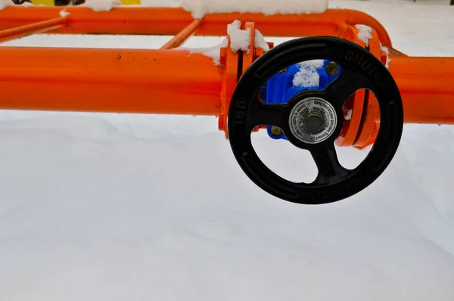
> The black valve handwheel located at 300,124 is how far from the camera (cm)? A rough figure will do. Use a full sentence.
The camera sees the black valve handwheel located at 300,124 at a depth of 47 centimeters.
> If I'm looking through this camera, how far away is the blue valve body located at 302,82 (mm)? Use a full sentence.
From the viewpoint of this photo, the blue valve body located at 302,82 is 479 millimeters away.
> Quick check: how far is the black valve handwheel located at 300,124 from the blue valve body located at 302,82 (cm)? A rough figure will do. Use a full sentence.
The estimated distance from the blue valve body located at 302,82 to the black valve handwheel located at 300,124 is 4 centimeters.
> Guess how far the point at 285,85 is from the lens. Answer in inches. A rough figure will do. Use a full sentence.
Looking through the camera, the point at 285,85 is about 19 inches away.
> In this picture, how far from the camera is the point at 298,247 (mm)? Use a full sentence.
The depth of the point at 298,247 is 667 millimeters.
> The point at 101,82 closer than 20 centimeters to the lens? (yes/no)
No
